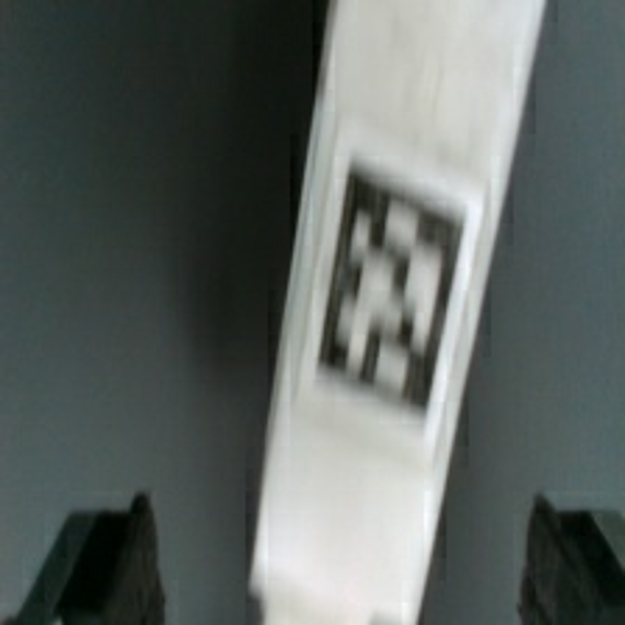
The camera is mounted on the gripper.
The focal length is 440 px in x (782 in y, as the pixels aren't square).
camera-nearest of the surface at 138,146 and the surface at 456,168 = the surface at 456,168
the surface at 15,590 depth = 4.5 inches
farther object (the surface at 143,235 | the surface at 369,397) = the surface at 143,235
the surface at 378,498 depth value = 3.1 inches
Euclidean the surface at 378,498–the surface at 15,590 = 3.9 inches
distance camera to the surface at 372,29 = 2.7 inches
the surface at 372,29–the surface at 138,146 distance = 2.3 inches
